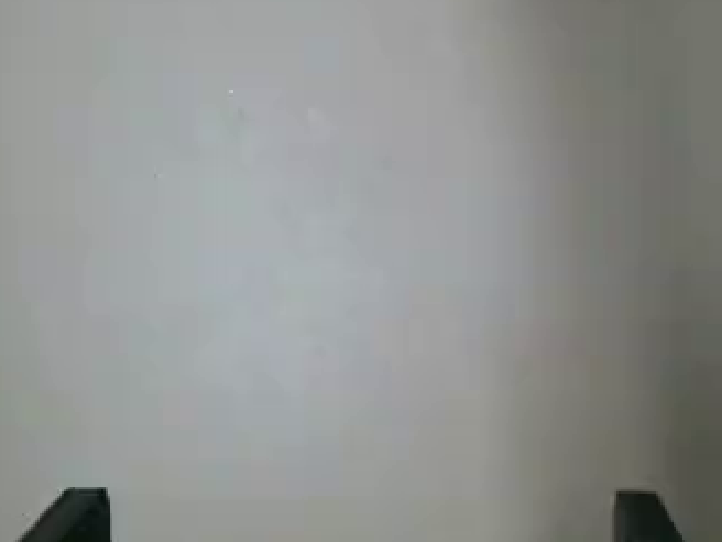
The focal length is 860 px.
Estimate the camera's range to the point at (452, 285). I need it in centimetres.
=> approximately 62.7 cm
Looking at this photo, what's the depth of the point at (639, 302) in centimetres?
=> approximately 62.2 cm
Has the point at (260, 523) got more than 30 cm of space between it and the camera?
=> yep
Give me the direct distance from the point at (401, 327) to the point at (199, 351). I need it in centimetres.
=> approximately 15.3 cm
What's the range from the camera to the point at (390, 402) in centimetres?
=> approximately 65.6 cm
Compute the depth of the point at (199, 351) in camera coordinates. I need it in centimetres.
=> approximately 65.4 cm
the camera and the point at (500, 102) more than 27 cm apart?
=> yep
